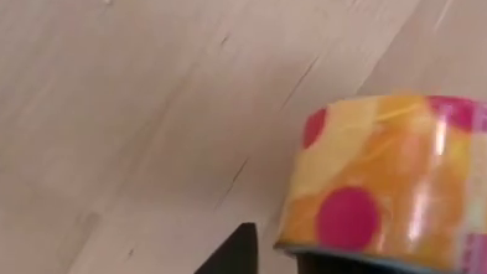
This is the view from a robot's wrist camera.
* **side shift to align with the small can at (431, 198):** right: 24 millimetres
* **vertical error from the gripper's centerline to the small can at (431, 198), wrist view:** up: 28 millimetres
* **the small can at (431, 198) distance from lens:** 70 millimetres
